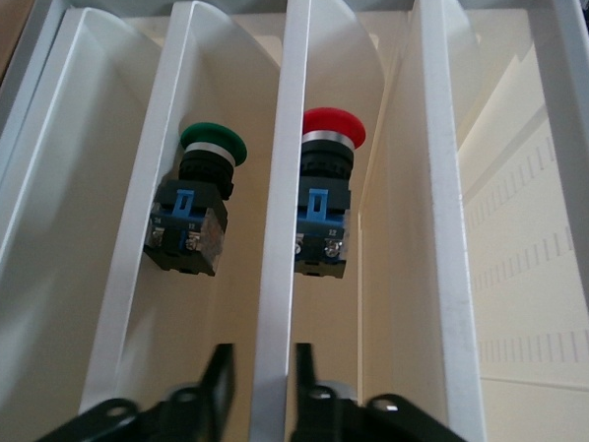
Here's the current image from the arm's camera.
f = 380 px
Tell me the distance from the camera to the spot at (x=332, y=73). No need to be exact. Depth: 240 mm.
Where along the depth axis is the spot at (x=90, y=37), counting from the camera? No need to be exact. The camera is 226 mm from the spot at (x=90, y=37).
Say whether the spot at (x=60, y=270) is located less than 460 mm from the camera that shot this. yes
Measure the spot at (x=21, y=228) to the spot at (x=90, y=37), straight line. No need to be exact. It comes to 122 mm.
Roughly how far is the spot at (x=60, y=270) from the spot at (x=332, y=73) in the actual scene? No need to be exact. Roughly 198 mm in a straight line.
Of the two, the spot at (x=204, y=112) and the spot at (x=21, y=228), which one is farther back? The spot at (x=204, y=112), I'd say.
